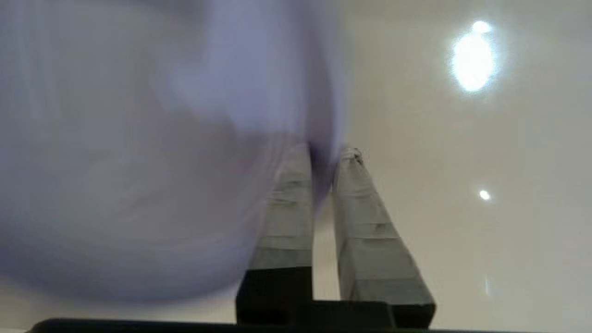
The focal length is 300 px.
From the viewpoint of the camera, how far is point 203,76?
0.545 feet
